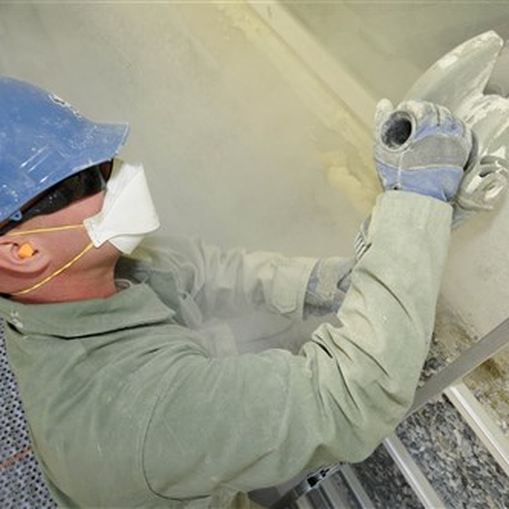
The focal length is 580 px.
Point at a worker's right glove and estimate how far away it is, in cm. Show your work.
Pixel: (421, 149)
Endpoints: (378, 104), (457, 190)
Size in the image = √((457 - 378)² + (190 - 104)²) = 117 px
Real size ≈ 11.3 cm
Distance = focal length × real size / size in the image = 580 × 11.3 / 117 = 56.0 cm
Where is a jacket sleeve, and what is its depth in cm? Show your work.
Pixel: (311, 382)
Endpoints: (164, 496), (451, 214)
Size in the image = √((451 - 164)² + (496 - 214)²) = 402 px
Real size ≈ 38.4 cm
Distance = focal length × real size / size in the image = 580 × 38.4 / 402 = 55.4 cm
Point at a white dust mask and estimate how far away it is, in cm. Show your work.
Pixel: (124, 210)
Endpoints: (115, 245), (136, 165)
Size in the image = √((136 - 115)² + (245 - 165)²) = 83 px
Real size ≈ 9.1 cm
Distance = focal length × real size / size in the image = 580 × 9.1 / 83 = 63.6 cm
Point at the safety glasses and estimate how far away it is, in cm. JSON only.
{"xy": [38, 208], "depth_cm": 62.3}
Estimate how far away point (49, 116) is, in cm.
63.7
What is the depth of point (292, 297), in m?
0.771
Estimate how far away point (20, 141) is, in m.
0.610
